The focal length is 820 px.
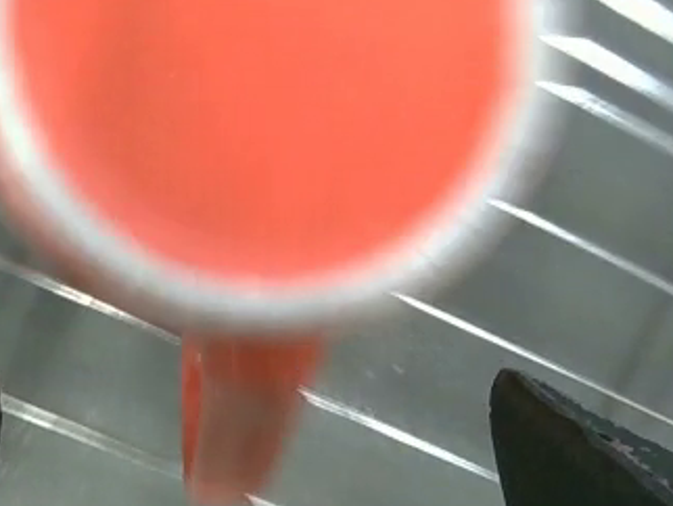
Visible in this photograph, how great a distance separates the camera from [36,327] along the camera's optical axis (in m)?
0.200

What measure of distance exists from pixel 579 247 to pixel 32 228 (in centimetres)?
14.5

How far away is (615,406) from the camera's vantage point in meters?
0.238

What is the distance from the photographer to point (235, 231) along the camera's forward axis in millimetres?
81

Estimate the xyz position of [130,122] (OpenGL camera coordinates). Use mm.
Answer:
(-20, 13, -78)

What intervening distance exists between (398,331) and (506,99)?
0.462 feet

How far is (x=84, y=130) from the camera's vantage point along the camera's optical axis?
0.251 feet

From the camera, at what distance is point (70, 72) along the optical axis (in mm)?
76

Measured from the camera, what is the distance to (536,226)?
0.744 feet

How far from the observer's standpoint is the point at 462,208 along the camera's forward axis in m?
0.085

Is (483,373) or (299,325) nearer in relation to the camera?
(299,325)

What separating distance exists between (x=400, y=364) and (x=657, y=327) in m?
0.075

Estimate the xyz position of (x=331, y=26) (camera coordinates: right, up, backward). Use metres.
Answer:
(-0.001, 0.022, -0.081)

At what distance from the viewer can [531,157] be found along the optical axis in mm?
224

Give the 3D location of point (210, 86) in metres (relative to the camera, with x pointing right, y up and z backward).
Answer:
(-0.012, 0.016, -0.079)

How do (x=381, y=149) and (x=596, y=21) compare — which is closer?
(x=381, y=149)

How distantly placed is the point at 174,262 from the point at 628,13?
18.5 cm

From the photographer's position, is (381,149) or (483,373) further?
(483,373)

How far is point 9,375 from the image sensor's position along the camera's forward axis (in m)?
0.199

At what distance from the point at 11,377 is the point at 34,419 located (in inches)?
0.49

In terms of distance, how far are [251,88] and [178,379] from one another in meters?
0.142
